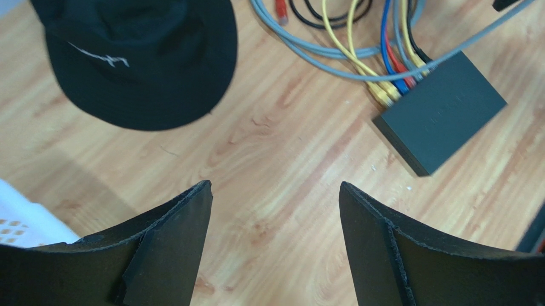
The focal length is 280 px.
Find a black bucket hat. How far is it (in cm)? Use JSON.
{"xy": [142, 52], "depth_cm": 26.0}
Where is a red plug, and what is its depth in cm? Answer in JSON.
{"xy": [282, 19], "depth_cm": 38.6}
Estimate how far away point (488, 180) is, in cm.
37.7
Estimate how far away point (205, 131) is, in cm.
35.0
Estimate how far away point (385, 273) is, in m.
0.09
